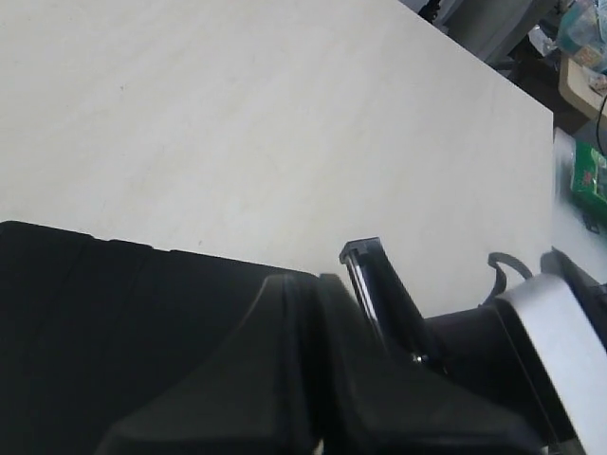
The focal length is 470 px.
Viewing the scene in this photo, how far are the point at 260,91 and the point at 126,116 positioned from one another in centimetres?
16.5

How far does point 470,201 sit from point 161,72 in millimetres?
411

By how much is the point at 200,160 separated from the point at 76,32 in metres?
0.19

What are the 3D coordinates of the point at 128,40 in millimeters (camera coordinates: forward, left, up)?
(510, 188, 180)

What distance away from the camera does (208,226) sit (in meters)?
0.42

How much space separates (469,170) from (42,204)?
52.2 centimetres

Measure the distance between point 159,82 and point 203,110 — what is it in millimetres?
53

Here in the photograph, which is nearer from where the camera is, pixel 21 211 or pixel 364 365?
pixel 364 365

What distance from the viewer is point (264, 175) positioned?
0.49m

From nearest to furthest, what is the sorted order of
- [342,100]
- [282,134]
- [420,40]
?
[282,134], [342,100], [420,40]

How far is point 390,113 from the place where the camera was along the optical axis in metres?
0.65

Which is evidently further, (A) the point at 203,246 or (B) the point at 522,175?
(B) the point at 522,175

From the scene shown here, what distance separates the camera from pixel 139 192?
0.41 meters

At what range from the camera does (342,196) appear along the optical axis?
519 mm

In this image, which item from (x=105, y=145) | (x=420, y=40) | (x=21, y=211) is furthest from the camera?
(x=420, y=40)

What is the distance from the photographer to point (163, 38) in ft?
1.75

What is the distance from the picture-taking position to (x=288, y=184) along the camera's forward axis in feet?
1.62

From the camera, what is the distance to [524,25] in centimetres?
217.3

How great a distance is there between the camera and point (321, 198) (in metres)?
0.50

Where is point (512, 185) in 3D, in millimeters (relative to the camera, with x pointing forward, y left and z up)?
(676, -303, 30)

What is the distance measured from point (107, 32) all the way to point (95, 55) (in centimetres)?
4.0

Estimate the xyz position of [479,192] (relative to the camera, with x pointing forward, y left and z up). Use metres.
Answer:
(0.632, -0.239, 0.018)

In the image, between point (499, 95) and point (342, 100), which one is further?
point (499, 95)
